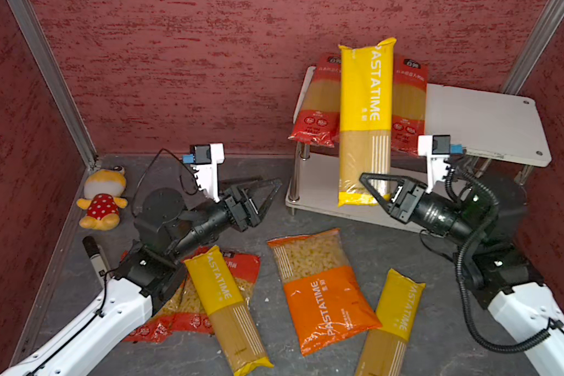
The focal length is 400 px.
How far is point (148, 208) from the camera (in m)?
0.535
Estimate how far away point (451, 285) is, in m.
0.972
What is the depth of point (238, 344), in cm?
82.0
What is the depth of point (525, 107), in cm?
85.9
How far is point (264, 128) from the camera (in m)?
1.175
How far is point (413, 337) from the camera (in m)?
0.881
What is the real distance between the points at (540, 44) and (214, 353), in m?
1.051
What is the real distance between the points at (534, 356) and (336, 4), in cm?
76.4
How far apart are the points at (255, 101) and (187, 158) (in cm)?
54.7
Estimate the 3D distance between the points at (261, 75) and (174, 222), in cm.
62.1
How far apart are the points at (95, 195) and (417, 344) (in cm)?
87.4
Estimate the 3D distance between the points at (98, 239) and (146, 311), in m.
0.572
